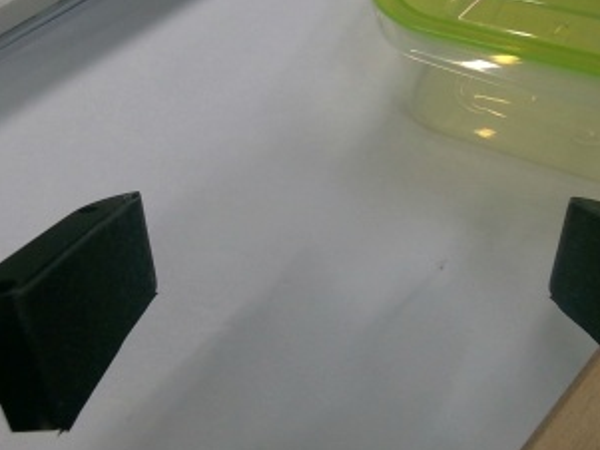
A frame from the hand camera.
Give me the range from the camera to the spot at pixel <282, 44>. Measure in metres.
The scene depth at the spot at pixel <282, 44> is 0.181m.
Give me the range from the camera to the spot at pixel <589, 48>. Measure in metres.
The scene depth at the spot at pixel <589, 48> is 0.160m.
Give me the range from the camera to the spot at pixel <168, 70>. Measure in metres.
The scene depth at the spot at pixel <168, 70> is 0.182m.
